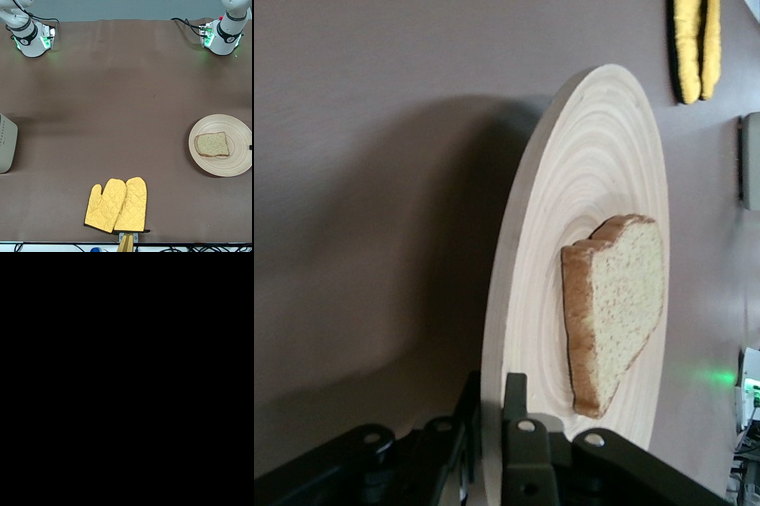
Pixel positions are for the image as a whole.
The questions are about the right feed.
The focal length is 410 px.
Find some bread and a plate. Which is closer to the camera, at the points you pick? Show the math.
Bread: pixel (618, 306), depth ≈ 26.9 cm
Plate: pixel (586, 168), depth ≈ 23.9 cm
Depths: 23.9 < 26.9
Answer: plate
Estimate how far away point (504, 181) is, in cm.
24.2
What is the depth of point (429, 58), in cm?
19.2
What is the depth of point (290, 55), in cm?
14.1
